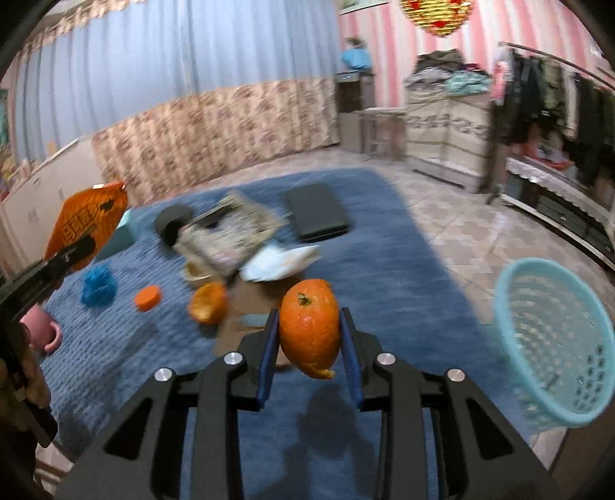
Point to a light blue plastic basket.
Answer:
(554, 346)

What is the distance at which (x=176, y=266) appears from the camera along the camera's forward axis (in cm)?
31.0

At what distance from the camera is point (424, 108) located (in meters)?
1.564

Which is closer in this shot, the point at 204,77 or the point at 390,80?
the point at 204,77

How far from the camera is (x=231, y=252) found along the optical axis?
0.269 meters

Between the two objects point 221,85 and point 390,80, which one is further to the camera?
point 390,80

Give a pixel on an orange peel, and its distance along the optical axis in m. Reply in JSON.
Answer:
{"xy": [309, 319], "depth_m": 0.105}

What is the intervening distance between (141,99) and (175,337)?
2453 millimetres

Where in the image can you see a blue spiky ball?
(98, 287)

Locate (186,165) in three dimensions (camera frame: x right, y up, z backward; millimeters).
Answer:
(-1256, 893, -2085)

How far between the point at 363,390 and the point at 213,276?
8.96 inches

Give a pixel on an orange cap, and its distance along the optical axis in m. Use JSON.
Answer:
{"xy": [148, 298], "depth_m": 0.241}

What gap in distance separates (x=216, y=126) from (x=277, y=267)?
247.3 cm

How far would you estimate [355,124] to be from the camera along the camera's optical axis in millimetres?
2485

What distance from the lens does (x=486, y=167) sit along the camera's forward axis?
4.807 ft

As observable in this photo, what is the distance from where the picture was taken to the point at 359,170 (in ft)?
1.633

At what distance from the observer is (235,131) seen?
2248 mm

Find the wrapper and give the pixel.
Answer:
(88, 219)

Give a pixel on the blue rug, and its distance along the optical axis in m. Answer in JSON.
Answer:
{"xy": [384, 277], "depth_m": 0.250}

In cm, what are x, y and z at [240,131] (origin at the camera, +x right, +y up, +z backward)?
(-74.9, 133.0, -228.5)

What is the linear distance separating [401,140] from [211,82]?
2099mm

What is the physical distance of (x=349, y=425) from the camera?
0.137m

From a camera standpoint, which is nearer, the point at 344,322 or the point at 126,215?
the point at 344,322
